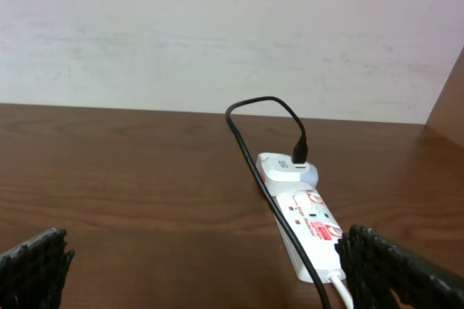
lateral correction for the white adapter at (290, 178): right
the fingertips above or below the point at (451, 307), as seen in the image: above
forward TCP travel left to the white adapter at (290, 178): 230 mm
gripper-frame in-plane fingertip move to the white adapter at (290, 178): right: 114 mm, then down: 101 mm
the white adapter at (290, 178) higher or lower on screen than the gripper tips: higher
